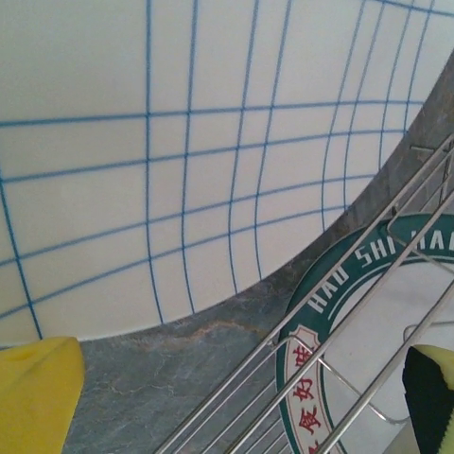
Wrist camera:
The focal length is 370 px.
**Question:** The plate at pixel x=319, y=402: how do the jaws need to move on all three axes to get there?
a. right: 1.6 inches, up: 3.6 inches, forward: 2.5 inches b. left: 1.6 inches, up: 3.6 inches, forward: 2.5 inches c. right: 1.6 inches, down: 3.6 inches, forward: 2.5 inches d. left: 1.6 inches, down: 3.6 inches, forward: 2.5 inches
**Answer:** c

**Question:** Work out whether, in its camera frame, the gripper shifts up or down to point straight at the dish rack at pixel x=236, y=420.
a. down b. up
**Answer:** a

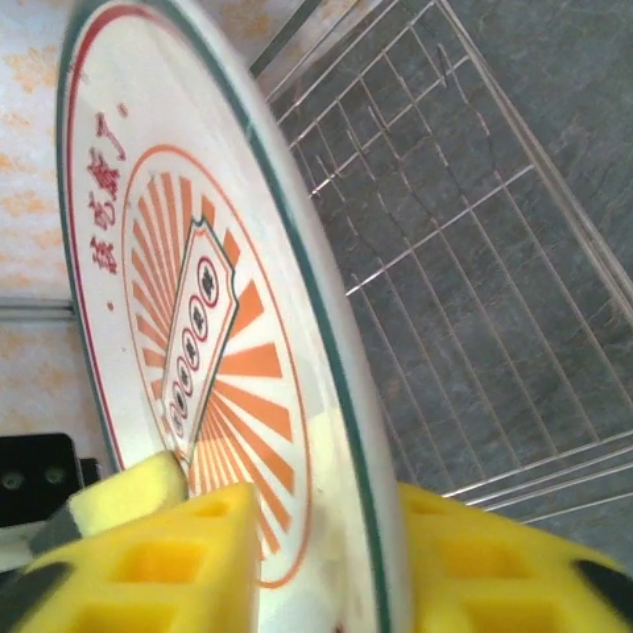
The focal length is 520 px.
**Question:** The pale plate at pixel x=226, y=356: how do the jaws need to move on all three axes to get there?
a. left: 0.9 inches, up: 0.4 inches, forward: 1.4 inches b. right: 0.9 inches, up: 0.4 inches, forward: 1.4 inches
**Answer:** a

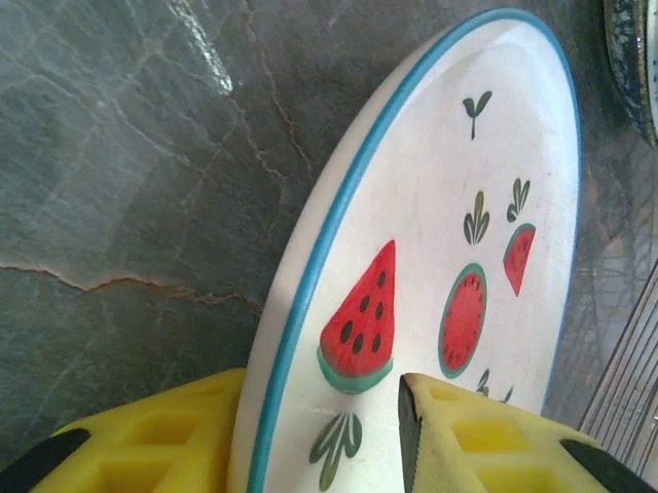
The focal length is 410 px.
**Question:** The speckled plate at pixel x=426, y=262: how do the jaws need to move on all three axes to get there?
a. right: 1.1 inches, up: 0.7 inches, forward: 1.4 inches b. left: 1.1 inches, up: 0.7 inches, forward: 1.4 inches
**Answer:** a

